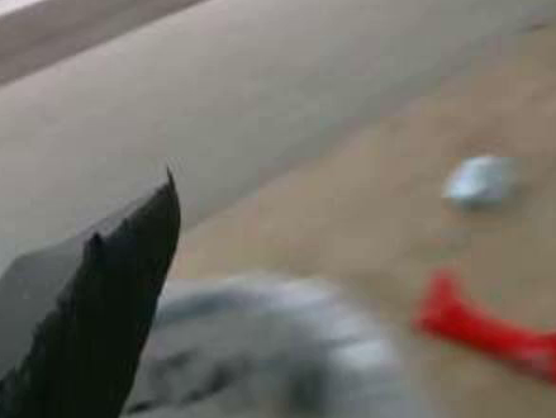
> What distance is pixel (494, 43) from the camera at (feet)?
5.3 ft.
> Which one is closer up, pixel (402, 80) or pixel (231, 103)?
Pixel (402, 80).
> What's the distance from my viewpoint to pixel (310, 122) (feet)?
5.1 ft.
